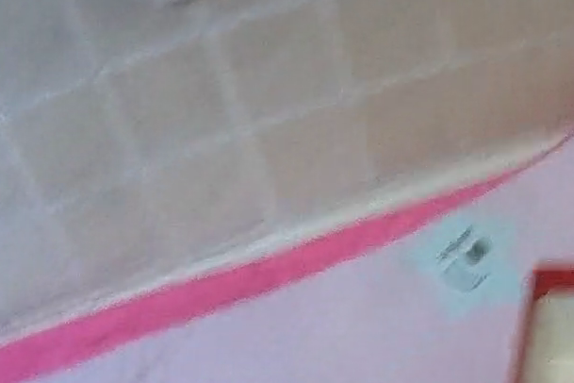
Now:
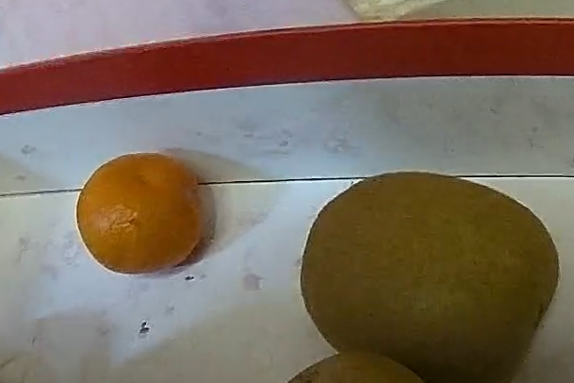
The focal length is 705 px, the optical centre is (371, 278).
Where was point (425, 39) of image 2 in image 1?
out of view
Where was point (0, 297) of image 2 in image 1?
out of view
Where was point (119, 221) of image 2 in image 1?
out of view
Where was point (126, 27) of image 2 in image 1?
out of view
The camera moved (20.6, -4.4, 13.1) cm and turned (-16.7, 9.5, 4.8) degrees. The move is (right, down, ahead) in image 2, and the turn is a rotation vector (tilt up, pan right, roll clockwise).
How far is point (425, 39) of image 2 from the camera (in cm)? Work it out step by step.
In image 1: out of view, so can't triangulate
Depth ~ 18.7 cm
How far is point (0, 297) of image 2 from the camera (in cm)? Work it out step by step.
In image 1: out of view, so can't triangulate
Depth ~ 24.5 cm
